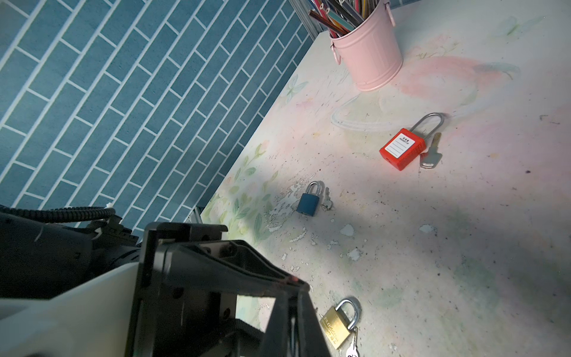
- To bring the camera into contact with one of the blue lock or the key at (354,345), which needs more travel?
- the blue lock
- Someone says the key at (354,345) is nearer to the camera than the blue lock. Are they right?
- yes
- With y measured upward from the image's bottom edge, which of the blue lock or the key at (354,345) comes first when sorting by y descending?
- the blue lock
